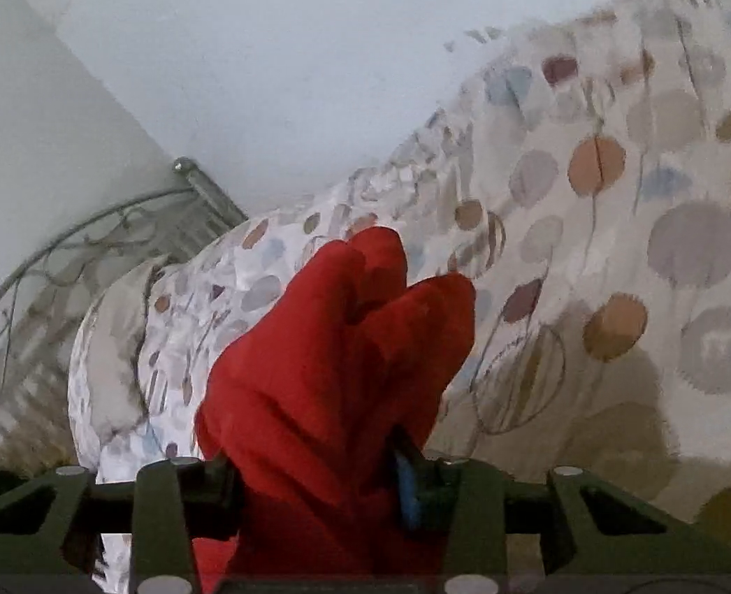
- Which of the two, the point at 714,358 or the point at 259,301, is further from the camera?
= point at 259,301
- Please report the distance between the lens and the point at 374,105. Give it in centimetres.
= 150.8
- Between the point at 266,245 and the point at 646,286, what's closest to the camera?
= point at 646,286
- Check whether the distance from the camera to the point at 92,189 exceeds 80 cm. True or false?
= true
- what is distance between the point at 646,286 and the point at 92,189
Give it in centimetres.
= 181.5
